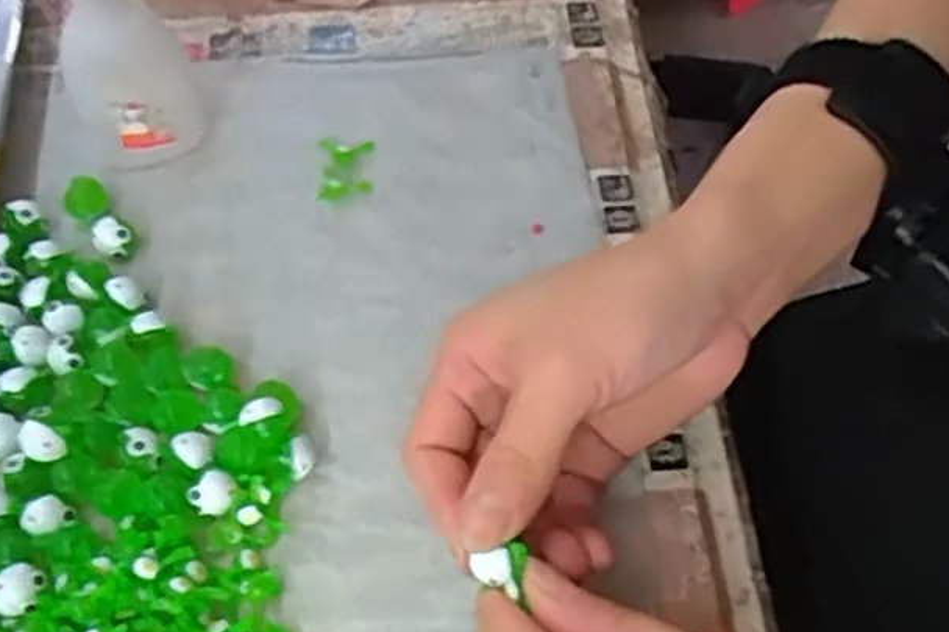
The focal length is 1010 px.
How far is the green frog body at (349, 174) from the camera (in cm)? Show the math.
Endpoints: (333, 140), (333, 203)
Real span: about 2.4 cm
Span in pixels = 203 - 140 = 63 px
Distance from the camera = focal length * real span / span in pixels = 1010 * 2.4 / 63 = 38.5 cm
